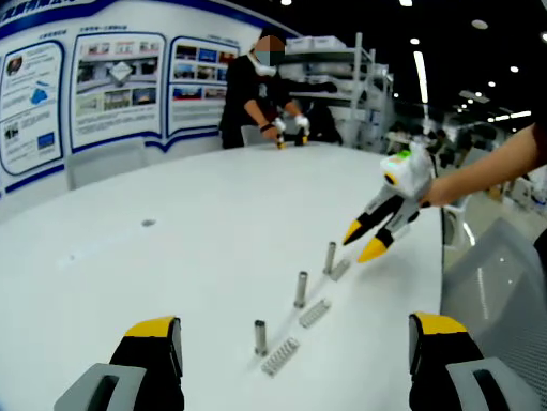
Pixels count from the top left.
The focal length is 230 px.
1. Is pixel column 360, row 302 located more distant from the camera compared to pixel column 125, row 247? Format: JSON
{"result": false}
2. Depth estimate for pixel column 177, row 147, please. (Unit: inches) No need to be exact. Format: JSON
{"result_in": 88}
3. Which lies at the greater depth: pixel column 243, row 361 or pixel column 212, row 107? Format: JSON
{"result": "pixel column 212, row 107"}
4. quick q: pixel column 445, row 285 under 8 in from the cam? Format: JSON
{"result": false}
